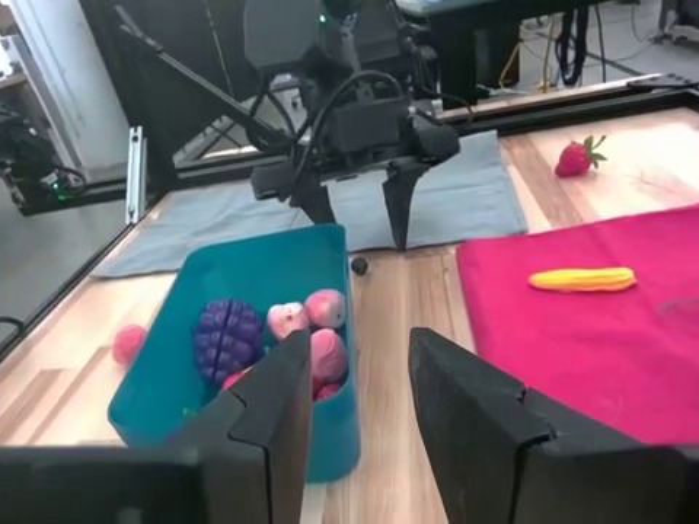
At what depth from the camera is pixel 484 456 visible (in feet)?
0.229

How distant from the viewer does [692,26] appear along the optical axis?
11.784 ft

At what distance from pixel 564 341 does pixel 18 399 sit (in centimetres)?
40.1

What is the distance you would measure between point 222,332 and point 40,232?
346.3cm

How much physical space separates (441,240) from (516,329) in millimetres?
141

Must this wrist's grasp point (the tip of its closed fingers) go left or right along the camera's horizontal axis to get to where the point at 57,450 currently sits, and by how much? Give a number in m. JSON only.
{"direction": "left", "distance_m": 0.025}

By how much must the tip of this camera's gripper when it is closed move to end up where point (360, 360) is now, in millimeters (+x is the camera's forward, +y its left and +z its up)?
(218, -4, -48)

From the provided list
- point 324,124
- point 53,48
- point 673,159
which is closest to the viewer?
point 324,124

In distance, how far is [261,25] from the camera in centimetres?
34.2

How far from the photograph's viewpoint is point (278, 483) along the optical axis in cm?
6.1

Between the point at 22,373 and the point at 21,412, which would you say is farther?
the point at 22,373

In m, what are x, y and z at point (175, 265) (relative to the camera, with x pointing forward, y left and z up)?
(0.497, 0.187, -0.004)

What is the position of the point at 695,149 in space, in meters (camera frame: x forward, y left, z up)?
(0.511, -0.354, 0.116)

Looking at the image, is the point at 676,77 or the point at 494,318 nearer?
the point at 494,318

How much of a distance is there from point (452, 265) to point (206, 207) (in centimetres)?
36.0

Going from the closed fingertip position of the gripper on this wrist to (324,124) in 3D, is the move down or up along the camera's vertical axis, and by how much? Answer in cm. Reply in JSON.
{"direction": "up", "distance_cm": 13.0}

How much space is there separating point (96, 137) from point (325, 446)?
3.964 metres

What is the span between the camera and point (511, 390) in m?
0.075

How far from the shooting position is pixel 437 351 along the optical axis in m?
0.091

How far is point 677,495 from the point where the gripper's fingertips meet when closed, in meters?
0.075

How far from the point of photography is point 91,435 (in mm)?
307

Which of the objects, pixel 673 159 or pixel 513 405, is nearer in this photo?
pixel 513 405

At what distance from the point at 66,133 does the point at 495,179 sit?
3832 mm

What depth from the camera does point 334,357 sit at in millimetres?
297

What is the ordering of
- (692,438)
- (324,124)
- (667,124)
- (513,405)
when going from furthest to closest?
1. (667,124)
2. (324,124)
3. (692,438)
4. (513,405)

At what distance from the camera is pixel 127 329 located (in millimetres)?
363

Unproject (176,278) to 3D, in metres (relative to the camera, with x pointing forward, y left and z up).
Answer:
(0.336, 0.125, -0.012)
